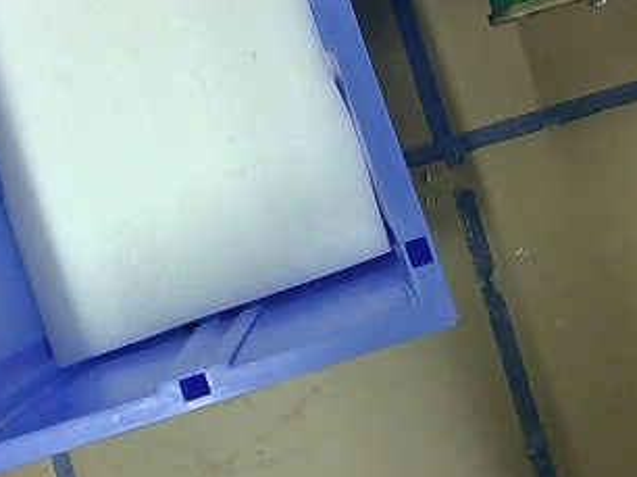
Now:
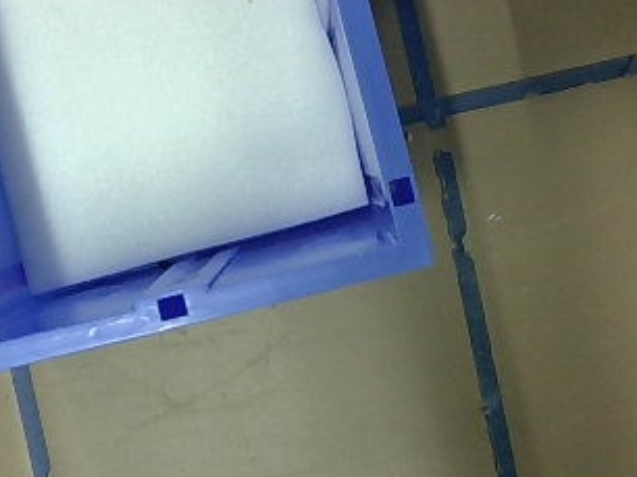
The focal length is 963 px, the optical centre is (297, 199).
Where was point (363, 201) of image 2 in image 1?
[385, 248]
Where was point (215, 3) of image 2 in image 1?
[220, 60]
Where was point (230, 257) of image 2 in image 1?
[254, 316]
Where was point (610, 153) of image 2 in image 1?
out of view
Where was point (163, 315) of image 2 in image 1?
[186, 396]
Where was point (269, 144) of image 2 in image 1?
[286, 199]
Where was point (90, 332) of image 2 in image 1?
[114, 418]
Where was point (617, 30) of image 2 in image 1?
[634, 51]
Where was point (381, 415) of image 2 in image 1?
[423, 462]
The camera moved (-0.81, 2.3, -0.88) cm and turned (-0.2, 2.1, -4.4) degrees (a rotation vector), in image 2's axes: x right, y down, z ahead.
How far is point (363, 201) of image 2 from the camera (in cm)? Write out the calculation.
Match in image 1: (385, 248)
Lens distortion: small
With the camera's turn undone = (385, 248) rotated by (0.2, -2.1, 4.4) degrees = (346, 250)
Shift in y = 250 − 201 = 49 px
Pixels from centre = 250 − 199 = 51 px
Depth = (focal length × move down − pixels from centre × move ahead) ÷ shift = (963 × 2.3 − 51 × (-0.88)) ÷ 49 = (2214.9 − (-44.88)) ÷ 49 = 2259.78 ÷ 49 = 46.1 cm
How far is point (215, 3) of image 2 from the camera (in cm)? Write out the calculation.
Match in image 1: (220, 60)
Lens distortion: small
With the camera's turn undone = (220, 60) rotated by (0.2, -2.1, 4.4) degrees = (195, 49)
Shift in y = 49 − 3 = 46 px
Pixels from centre = 49 − 199 = -150 px
Depth = (focal length × move down − pixels from centre × move ahead) ÷ shift = (963 × 2.3 − (-150) × (-0.88)) ÷ 46 = (2214.9 − 132) ÷ 46 = 2082.9 ÷ 46 = 45.3 cm
